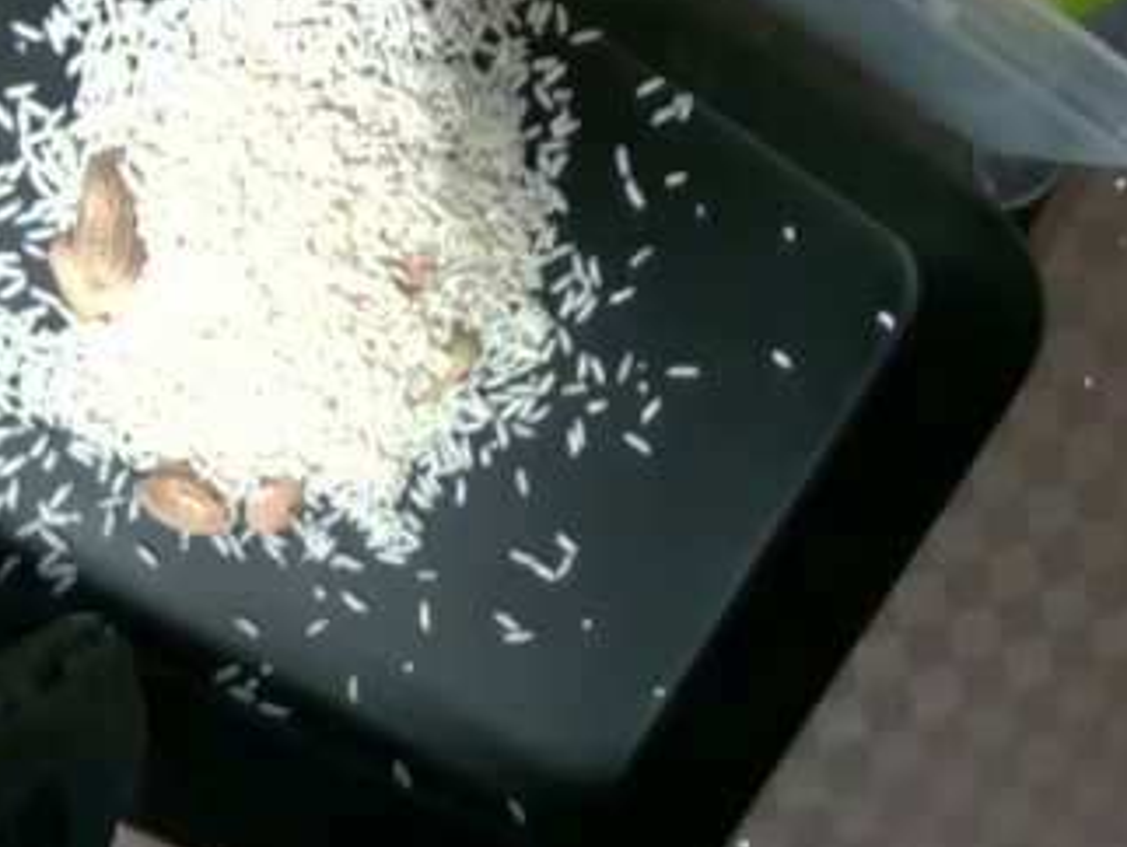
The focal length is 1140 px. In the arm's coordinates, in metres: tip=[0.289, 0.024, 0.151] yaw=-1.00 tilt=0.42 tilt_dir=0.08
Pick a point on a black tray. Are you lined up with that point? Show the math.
Black tray: at (631, 764)
Where the gripper would land: (491, 363)
Offset right in the image ≈ 0.032 m
Offset up in the image ≈ -0.097 m
Image right, in the arm's axes = (cos(yaw), sin(yaw)) = (cos(-1.00), sin(-1.00)) = (0.540, -0.841)
Image up, in the arm's axes = (-sin(yaw), cos(yaw)) = (0.841, 0.540)
Move = offset right × image right + offset up × image up = 0.032 × (0.540, -0.841) + (-0.097) × (0.841, 0.540) = (-0.064, -0.079) m
Goal = tip + move = (0.289, 0.024) + (-0.064, -0.079) = (0.225, -0.055) m
Length of the move = √((-0.064)² + (-0.079)²) = 0.102 m
Lined up (within 0.02 m)? 0.102 ≥ 0.02, so no
